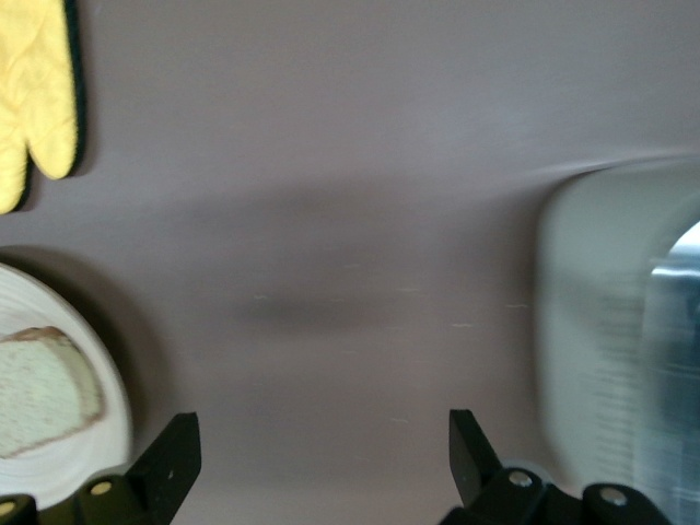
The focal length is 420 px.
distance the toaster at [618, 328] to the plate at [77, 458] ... 49.6 cm
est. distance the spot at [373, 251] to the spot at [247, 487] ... 28.5 cm
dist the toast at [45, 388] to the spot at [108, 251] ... 15.1 cm
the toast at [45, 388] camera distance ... 40.9 cm
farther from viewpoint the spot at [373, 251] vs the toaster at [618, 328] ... the spot at [373, 251]
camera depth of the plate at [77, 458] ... 42.7 cm
